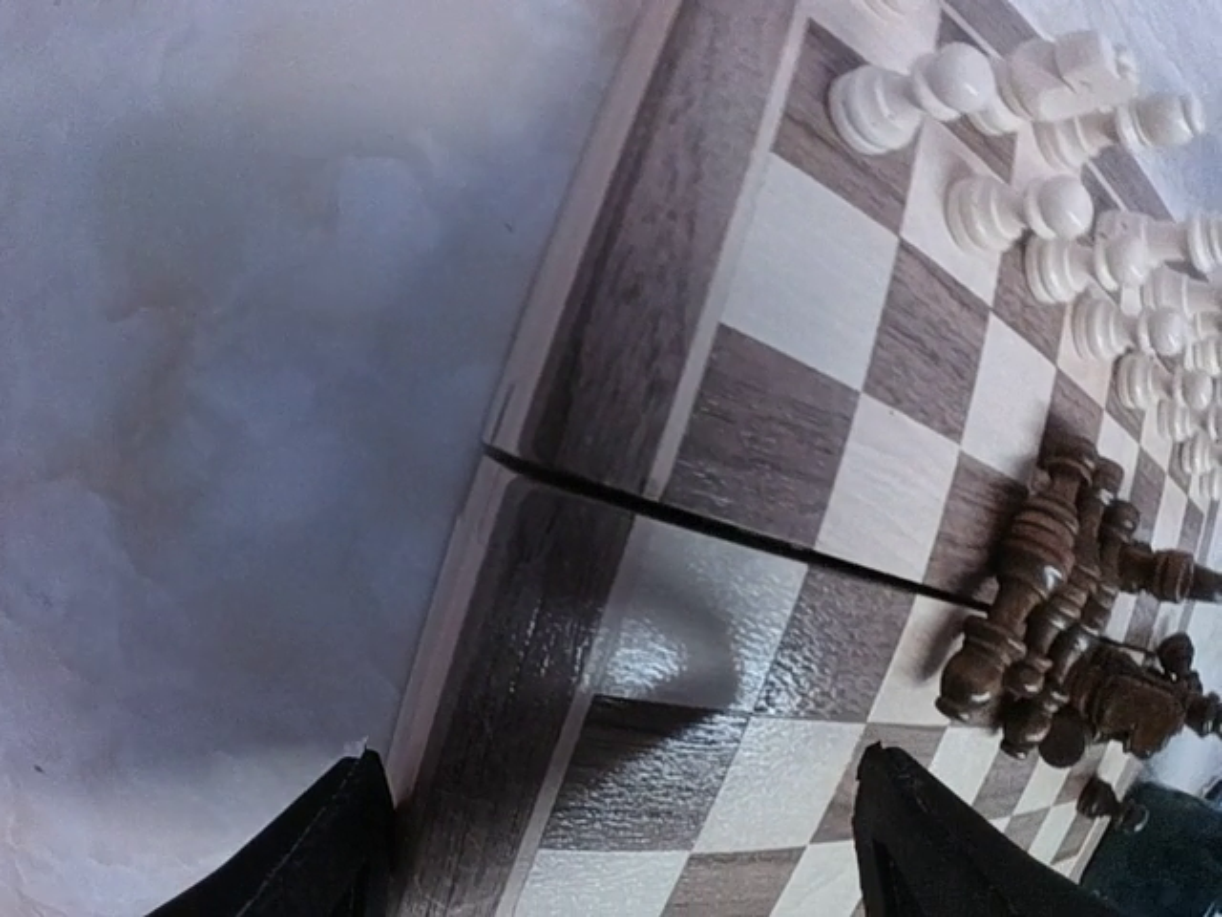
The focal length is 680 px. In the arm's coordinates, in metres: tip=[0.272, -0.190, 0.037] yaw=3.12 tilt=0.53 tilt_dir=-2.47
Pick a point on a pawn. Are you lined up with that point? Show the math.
Pawn: at (881, 106)
Where the gripper would land: (584, 747)
Offset right in the picture ≈ 0.061 m
Offset up in the picture ≈ 0.113 m
Picture right, in the arm's axes = (cos(yaw), sin(yaw)) = (cos(3.12), sin(3.12)) = (-1.000, 0.022)
Picture up, in the arm's axes = (-sin(yaw), cos(yaw)) = (-0.022, -1.000)
Move = offset right × picture right + offset up × picture up = 0.061 × (-1.000, 0.022) + 0.113 × (-0.022, -1.000) = (-0.063, -0.112) m
Target = tip + move = (0.272, -0.190) + (-0.063, -0.112) = (0.209, -0.302) m
Length of the move = √((-0.063)² + (-0.112)²) = 0.129 m
Lined up (within 0.02 m)? 0.129 ≥ 0.02, so no
